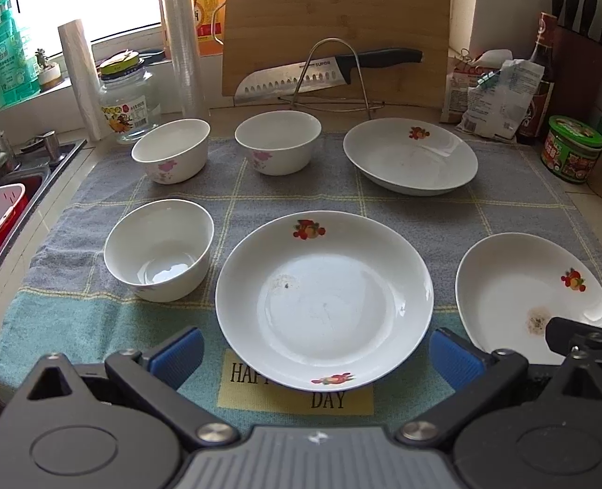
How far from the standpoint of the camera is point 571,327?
4.91 inches

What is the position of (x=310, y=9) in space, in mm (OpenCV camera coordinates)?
(10, -361, 446)

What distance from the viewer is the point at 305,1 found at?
0.441 m

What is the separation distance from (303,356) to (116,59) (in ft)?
1.789

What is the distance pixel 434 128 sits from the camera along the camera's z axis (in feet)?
1.555

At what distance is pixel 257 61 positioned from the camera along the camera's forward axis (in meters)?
0.491

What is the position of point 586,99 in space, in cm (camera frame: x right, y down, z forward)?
(50.7, -26.4, 42.4)

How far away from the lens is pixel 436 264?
33.5cm

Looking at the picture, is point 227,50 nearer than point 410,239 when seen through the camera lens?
No

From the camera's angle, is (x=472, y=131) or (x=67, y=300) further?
(x=472, y=131)

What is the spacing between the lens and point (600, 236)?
35.0 centimetres

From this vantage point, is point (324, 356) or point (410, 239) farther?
point (410, 239)

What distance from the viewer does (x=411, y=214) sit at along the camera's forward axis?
1.269ft

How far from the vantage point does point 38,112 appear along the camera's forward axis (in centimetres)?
59.3

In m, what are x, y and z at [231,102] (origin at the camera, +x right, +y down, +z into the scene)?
(-0.133, -0.266, 0.609)

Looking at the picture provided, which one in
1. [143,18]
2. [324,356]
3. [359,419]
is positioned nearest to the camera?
[359,419]

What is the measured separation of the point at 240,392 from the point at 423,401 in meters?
0.145

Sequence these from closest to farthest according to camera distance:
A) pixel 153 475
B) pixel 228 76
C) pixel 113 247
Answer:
pixel 153 475 < pixel 113 247 < pixel 228 76

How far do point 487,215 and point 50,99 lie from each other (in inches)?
34.00

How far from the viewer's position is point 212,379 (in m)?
0.261

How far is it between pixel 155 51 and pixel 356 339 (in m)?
0.651

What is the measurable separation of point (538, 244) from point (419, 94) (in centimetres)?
29.8

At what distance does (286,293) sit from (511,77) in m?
0.486
